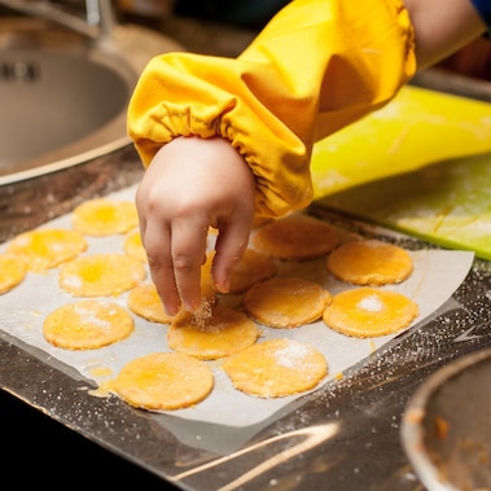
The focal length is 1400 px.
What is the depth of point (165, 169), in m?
0.79
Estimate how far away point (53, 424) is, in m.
0.75
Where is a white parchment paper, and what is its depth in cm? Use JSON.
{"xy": [150, 334], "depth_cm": 82.4}
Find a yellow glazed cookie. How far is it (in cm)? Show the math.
Location: (163, 381)
Endpoints: (105, 385), (214, 380)
Apparent size = sqrt((214 - 105)^2 + (385 - 380)^2) = 109 px
True size: about 6.0 cm
Distance from the camera = focal length * true size / apparent size = 1400 * 6.0 / 109 = 77.1 cm
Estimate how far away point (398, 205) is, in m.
0.94
